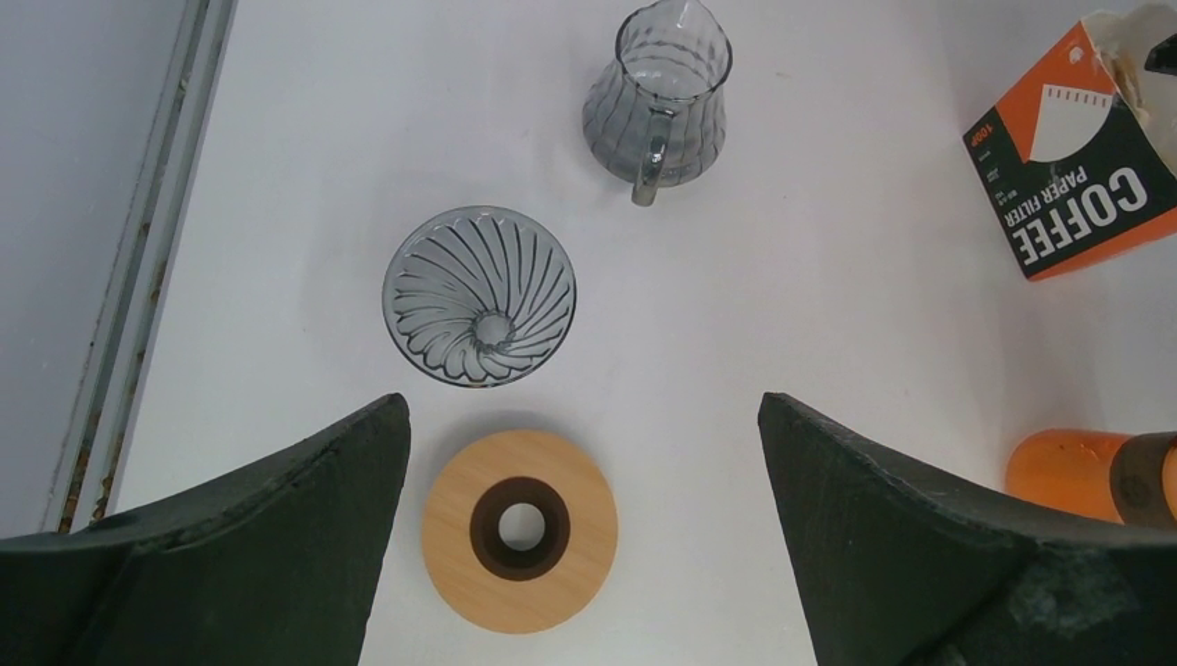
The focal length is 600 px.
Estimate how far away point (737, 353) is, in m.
0.430
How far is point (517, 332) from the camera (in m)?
0.393
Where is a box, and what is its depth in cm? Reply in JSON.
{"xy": [1072, 144], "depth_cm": 39.5}
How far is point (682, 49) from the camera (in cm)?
39.2
